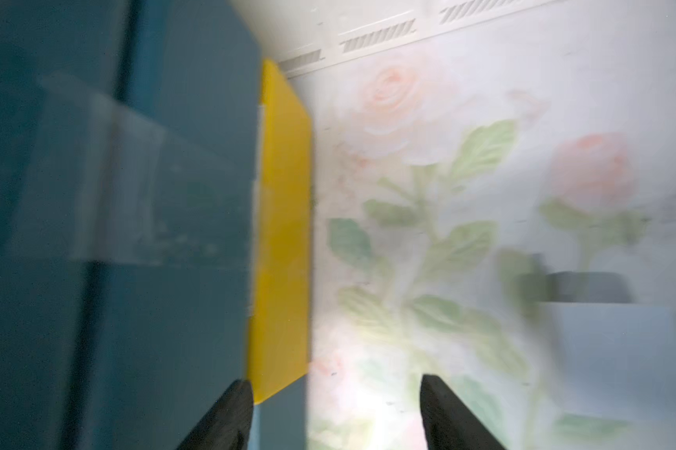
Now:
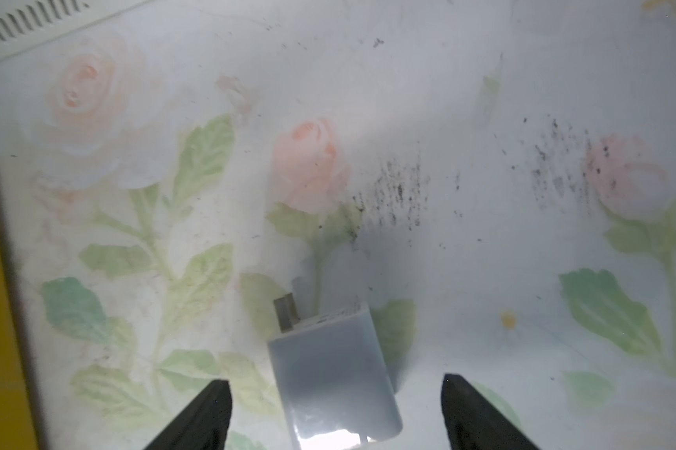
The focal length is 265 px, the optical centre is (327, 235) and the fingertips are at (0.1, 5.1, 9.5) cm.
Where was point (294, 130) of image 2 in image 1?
[579, 140]
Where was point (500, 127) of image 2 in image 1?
out of view
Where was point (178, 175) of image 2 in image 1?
[456, 160]
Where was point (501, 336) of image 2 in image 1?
out of view
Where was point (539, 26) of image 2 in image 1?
out of view
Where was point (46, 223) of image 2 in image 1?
[341, 177]
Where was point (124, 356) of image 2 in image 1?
[381, 286]
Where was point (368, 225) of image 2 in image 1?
[652, 235]
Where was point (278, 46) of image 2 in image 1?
[576, 70]
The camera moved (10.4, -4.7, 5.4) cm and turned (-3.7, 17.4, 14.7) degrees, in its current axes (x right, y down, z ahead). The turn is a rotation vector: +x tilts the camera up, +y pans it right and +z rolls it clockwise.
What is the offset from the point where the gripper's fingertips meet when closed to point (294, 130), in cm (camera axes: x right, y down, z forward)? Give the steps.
Match in image 1: (579, 140)
Lens distortion: small
Without the rotation = (579, 140) rotated by (3.7, -17.4, -14.7) degrees = (436, 97)
Shift in x = 436 − 294 = 142 px
Pixels from centre = 436 − 327 = 109 px
Depth = (focal length × move right − pixels from centre × move ahead) / shift = (265 × 10.4 − 109 × 5.4) / 142 = (2756 − 588.6) / 142 = 2167.4 / 142 = 15.3 cm
Right of the camera ≈ -1.9 cm
Down from the camera ≈ -5.7 cm
From the fingertips = (right, down, depth) − fingertips = (-1.9, -5.7, 15.3) − (0.1, 5.1, 9.5) = (-2.0, -10.8, 5.8) cm
If I closed now, would that point be between the fingertips? no
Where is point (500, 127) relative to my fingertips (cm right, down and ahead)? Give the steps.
Match in image 1: out of view, so can't triangulate
Depth ≈ 14.0 cm
Right of the camera ≈ 9.2 cm
Down from the camera ≈ -5.3 cm
From the fingertips = (right, down, depth) − fingertips = (9.2, -5.3, 14.0) − (0.1, 5.1, 9.5) = (9.1, -10.4, 4.5) cm
If I closed now, would that point be between the fingertips? no
